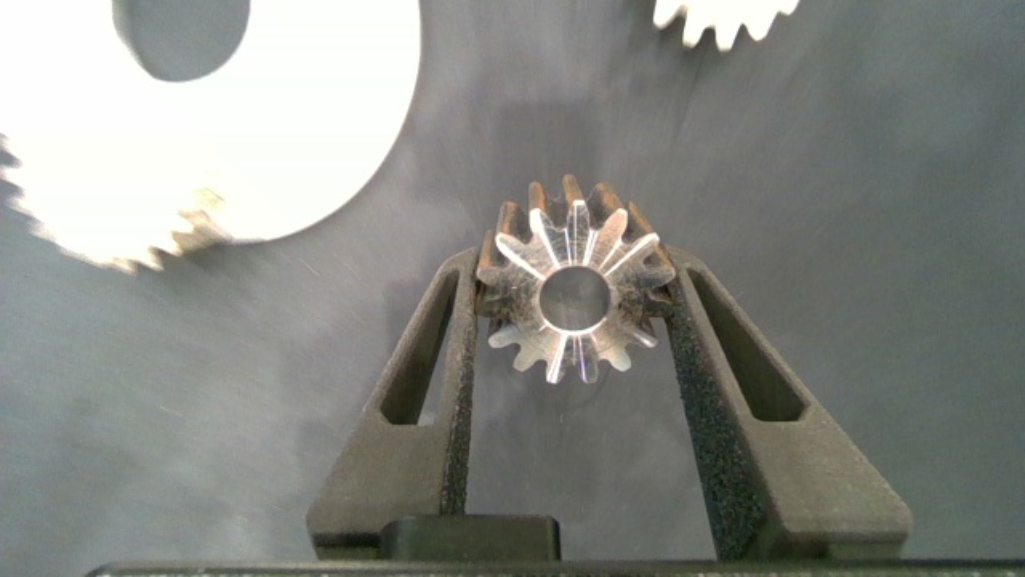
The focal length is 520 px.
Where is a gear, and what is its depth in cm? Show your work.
Position in the image: (574, 263)
Opposite edges: (480, 256), (644, 301)
Apparent span = sqrt((644 - 480)^2 + (301 - 256)^2) = 170 px
Real span ≈ 3.5 cm
Depth = focal length * real span / apparent span = 520 * 3.5 / 170 = 10.7 cm
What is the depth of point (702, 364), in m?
0.090
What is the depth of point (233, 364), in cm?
18.6
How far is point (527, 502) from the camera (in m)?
0.201
